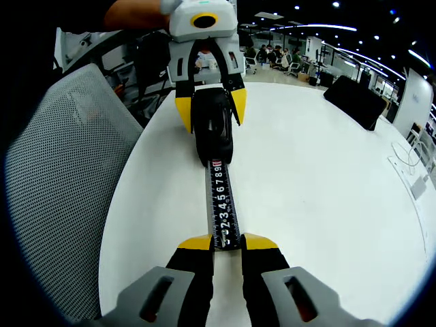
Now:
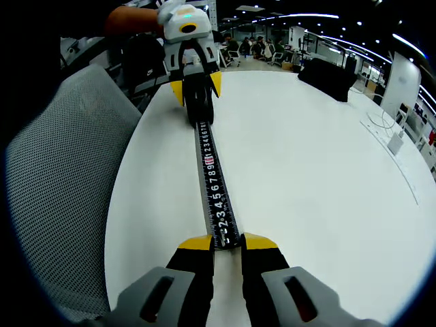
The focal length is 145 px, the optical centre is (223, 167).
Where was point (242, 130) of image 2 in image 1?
[269, 176]
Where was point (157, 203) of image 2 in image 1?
hidden
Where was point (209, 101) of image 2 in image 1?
[228, 132]
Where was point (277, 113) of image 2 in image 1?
[309, 149]
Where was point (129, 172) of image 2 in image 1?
[121, 217]
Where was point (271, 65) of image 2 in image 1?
[287, 75]
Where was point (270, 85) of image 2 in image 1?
[297, 105]
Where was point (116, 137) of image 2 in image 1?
[110, 160]
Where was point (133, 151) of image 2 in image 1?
[128, 185]
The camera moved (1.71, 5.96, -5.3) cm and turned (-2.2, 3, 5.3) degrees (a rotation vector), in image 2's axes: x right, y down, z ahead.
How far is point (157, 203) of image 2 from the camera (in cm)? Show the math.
Same point in image 1: hidden, so can't triangulate
Estimated depth: about 15.2 cm
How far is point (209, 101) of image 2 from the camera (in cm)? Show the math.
Same point in image 1: (228, 132)
Lens distortion: too large to triangulate
Estimated depth: about 21.2 cm
